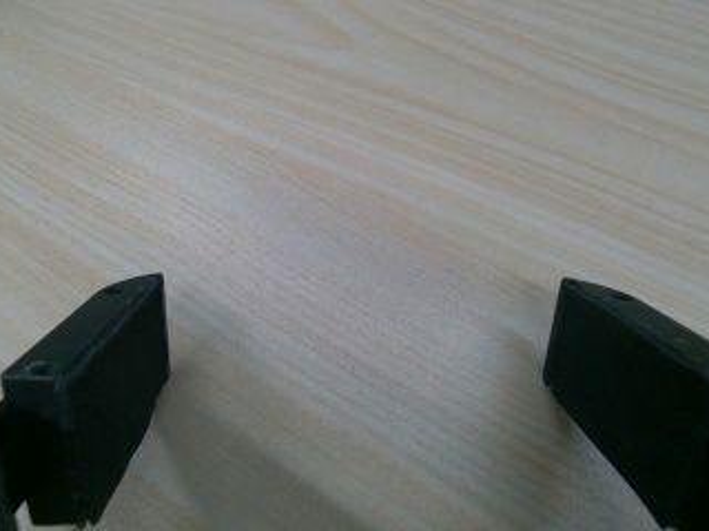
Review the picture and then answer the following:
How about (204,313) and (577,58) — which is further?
(577,58)

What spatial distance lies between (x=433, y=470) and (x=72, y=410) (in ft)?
0.23

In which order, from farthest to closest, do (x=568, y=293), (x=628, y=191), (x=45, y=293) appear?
(x=628, y=191)
(x=45, y=293)
(x=568, y=293)

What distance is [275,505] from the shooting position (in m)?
0.09

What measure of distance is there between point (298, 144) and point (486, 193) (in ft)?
0.17

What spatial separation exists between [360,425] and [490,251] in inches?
2.12

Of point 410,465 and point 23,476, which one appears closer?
point 23,476

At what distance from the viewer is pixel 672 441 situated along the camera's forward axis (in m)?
0.06

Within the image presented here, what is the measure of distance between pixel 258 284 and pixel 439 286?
0.141 feet

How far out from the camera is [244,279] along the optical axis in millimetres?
113

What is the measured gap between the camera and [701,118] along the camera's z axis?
0.488ft

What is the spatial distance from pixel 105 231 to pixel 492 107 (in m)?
0.11

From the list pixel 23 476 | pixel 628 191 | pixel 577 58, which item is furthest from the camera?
pixel 577 58

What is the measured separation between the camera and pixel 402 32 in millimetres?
160

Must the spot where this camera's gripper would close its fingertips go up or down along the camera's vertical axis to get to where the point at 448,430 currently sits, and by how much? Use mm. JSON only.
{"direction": "down", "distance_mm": 28}

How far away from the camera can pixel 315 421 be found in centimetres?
9.9

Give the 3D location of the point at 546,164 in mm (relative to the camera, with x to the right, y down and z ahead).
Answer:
(52, -28, 137)

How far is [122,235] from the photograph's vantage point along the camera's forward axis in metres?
0.12

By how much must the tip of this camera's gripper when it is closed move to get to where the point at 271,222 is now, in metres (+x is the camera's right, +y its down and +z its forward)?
(-0.019, -0.017, 0.008)

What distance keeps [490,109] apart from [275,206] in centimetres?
7.1

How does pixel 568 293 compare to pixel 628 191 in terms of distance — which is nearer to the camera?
pixel 568 293

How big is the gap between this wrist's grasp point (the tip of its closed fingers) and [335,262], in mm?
9

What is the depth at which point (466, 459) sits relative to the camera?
0.324 feet

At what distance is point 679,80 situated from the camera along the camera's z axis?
6.15 inches

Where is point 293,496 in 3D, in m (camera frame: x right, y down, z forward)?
(-0.012, 0.045, 0.092)

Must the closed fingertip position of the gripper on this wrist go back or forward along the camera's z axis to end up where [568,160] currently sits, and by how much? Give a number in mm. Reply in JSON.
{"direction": "forward", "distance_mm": 25}

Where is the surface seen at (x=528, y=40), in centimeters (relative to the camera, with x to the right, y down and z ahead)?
(5.6, -7.3, 16.1)
